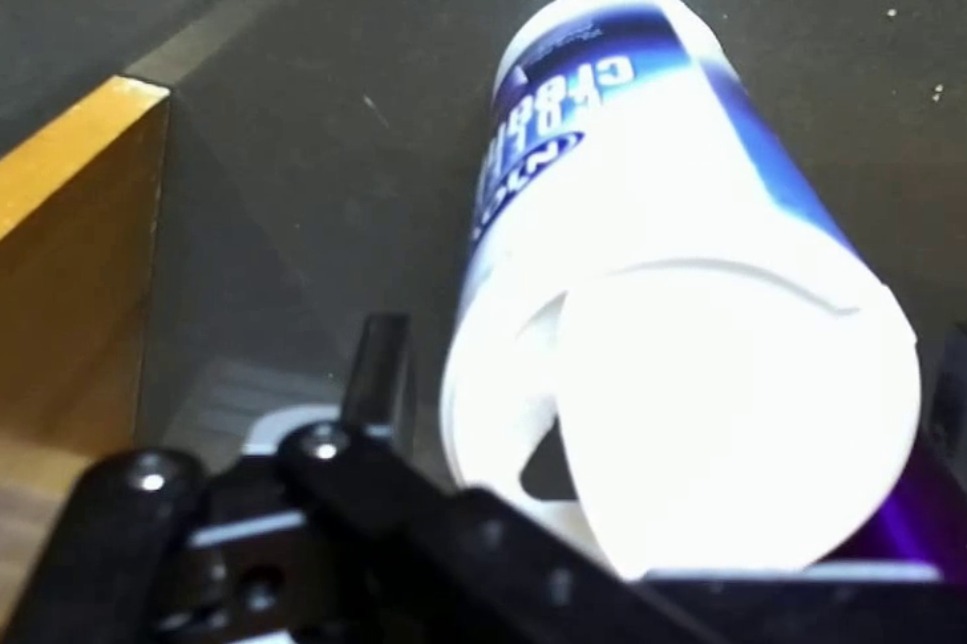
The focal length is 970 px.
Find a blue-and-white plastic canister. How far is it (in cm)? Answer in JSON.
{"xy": [684, 323], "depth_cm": 15.0}
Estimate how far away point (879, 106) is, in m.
0.32
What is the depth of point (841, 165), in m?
0.33
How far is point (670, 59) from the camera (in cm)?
21.9
